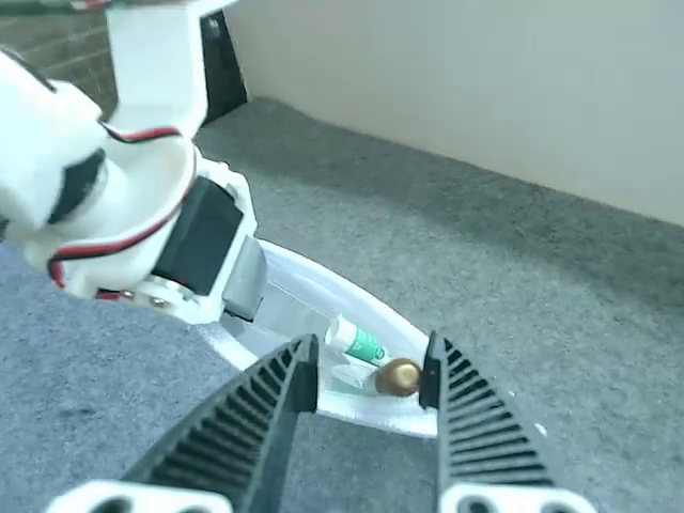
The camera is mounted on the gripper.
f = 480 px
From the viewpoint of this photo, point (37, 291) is 474 mm away.
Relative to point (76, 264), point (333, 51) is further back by 454 mm.
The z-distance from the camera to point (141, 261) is 129 mm.
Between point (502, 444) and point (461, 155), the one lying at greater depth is point (461, 155).
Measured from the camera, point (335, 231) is 483 mm away.
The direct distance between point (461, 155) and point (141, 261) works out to 462 mm.
